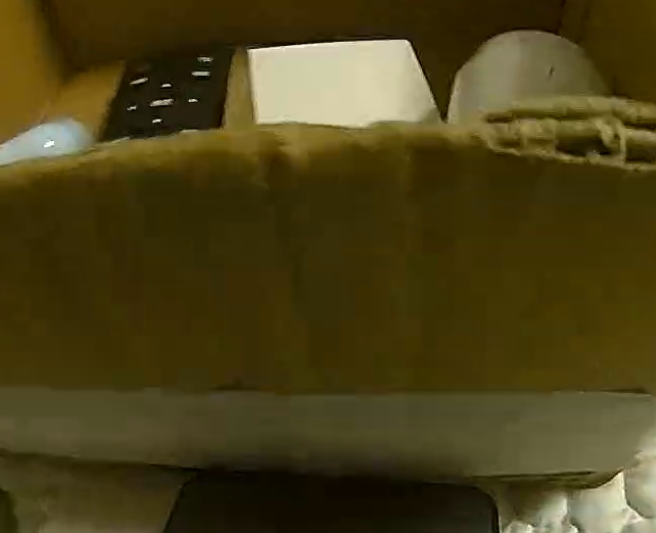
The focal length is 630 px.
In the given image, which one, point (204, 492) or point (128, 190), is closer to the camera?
point (128, 190)

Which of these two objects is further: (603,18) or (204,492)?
(603,18)

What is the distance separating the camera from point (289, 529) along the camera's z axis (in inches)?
4.32

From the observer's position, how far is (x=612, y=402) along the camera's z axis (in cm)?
8.5

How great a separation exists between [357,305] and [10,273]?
4.1 cm

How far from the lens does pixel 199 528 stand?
11.1 centimetres

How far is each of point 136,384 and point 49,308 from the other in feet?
0.069

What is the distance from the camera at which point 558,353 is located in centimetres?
7.4

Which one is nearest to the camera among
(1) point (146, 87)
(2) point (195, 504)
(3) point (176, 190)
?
(3) point (176, 190)

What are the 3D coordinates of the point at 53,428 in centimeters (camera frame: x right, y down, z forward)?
(-5.3, 2.8, 10.9)

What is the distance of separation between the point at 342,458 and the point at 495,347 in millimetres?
46

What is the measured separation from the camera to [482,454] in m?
0.104

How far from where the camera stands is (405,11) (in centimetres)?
23.0

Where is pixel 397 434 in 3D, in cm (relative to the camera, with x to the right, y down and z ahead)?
(1.1, 2.7, 9.9)

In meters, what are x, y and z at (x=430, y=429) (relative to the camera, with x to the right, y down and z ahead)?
(0.016, 0.026, 0.096)

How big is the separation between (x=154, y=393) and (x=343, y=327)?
1.40 inches

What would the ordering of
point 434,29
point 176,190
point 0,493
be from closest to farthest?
point 176,190 → point 0,493 → point 434,29

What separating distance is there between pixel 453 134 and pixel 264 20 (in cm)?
21.1

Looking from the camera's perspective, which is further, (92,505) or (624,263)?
(92,505)

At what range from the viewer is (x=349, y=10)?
0.764 feet

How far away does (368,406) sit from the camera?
90mm

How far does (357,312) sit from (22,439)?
0.290ft

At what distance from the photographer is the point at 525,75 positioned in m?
0.139
